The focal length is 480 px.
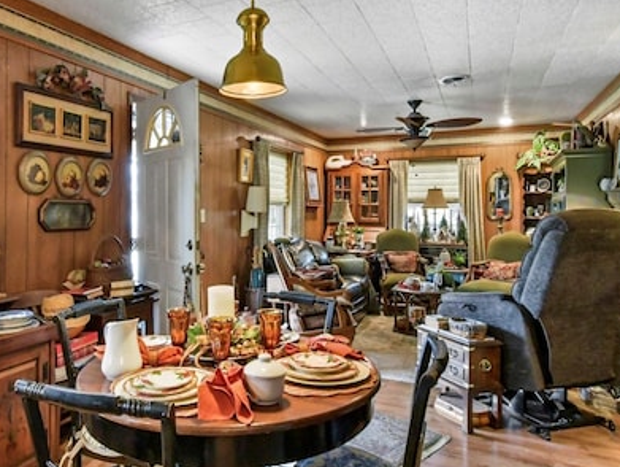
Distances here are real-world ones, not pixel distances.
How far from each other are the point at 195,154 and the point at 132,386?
207 cm

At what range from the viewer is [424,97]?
5.74 metres

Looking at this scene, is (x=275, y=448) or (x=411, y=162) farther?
(x=411, y=162)

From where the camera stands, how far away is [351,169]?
8.60 metres

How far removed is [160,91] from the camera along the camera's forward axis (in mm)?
4034

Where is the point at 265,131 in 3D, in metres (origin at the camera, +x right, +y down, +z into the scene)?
(-0.61, -1.34, 6.27)

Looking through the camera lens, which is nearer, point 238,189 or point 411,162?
point 238,189

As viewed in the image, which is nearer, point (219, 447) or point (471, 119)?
point (219, 447)

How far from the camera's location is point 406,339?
5543 millimetres

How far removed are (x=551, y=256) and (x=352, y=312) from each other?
307cm

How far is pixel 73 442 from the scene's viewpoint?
1.78m

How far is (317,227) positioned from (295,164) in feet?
5.21

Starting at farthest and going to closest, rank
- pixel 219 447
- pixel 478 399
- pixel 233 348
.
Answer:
pixel 478 399, pixel 233 348, pixel 219 447

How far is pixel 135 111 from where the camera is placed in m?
3.65

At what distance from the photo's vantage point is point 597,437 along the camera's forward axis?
3.34 metres

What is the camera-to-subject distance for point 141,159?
11.9ft

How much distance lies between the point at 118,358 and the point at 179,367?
0.22m

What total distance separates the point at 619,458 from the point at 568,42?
2.88 meters

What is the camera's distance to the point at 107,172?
3.42 meters

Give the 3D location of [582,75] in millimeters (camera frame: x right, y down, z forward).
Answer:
(2560, -1524, 5038)

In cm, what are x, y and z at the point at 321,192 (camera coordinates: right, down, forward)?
(14, -70, 841)

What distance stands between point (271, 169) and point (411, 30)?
136 inches

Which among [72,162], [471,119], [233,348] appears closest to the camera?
[233,348]
